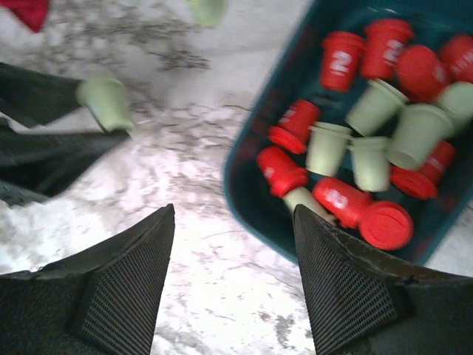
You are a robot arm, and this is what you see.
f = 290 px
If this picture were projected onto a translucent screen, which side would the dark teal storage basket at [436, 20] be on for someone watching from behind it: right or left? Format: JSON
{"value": "left"}
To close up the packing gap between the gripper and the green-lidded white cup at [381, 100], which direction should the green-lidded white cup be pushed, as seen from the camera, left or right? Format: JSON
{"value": "left"}
